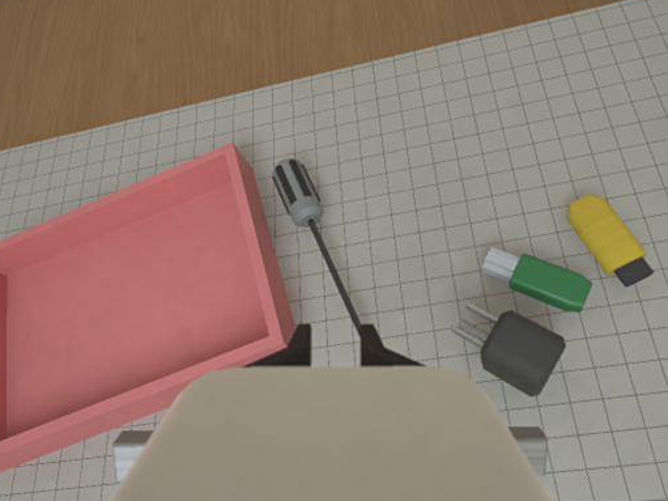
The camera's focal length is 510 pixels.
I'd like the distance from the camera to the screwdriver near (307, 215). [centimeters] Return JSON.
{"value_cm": 28.2}
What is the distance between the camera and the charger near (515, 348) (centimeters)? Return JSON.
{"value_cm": 20.5}
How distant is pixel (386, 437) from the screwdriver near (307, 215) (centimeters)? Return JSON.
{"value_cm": 21.3}
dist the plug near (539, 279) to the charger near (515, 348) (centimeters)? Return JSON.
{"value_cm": 4.7}
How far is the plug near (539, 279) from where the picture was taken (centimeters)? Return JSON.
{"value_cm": 23.7}
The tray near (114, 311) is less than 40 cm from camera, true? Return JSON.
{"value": true}
